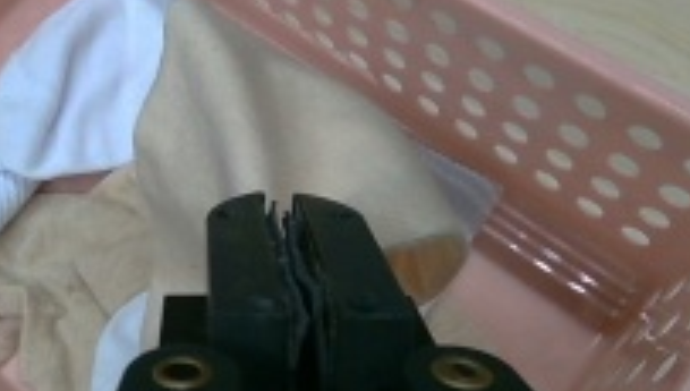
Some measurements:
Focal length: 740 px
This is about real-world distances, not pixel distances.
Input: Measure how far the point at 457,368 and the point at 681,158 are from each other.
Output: That's roughly 14.4 centimeters.
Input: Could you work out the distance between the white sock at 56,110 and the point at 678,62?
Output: Just about 22.4 centimeters.
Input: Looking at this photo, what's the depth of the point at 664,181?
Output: About 21.0 centimeters from the camera.
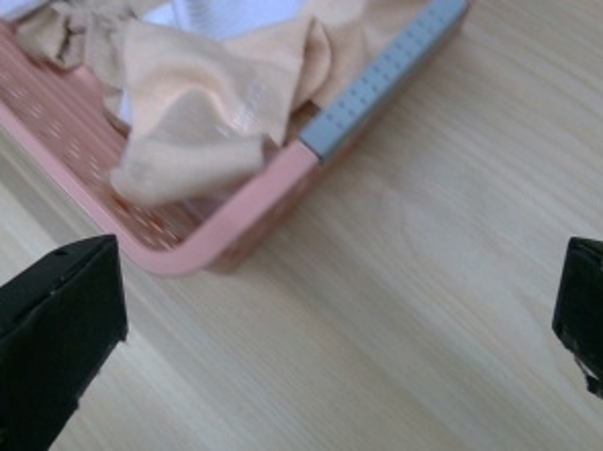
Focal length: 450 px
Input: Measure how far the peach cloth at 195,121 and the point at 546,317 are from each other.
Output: That's roughly 17.9 centimeters.
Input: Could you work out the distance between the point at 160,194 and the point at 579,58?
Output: Just about 22.8 centimeters.
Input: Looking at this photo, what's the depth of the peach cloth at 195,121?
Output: About 17.5 centimeters from the camera.
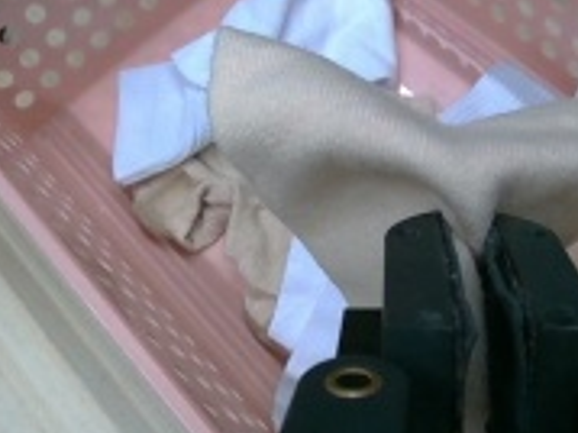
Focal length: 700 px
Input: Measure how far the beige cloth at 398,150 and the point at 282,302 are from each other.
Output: That's roughly 17.5 centimeters.
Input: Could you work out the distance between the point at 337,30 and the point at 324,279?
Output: Just about 12.9 centimeters.
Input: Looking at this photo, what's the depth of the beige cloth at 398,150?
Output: About 11.0 centimeters from the camera.
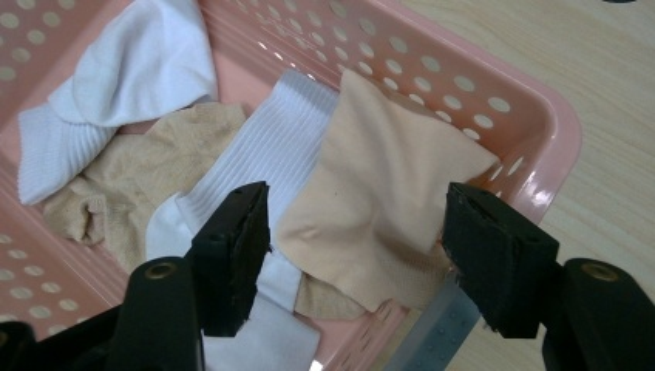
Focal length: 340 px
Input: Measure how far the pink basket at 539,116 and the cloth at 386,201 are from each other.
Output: That's roughly 6.0 centimeters.
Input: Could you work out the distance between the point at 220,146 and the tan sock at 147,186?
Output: Just about 4.5 centimeters.
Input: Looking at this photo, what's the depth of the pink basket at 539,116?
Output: About 11.2 centimeters from the camera.
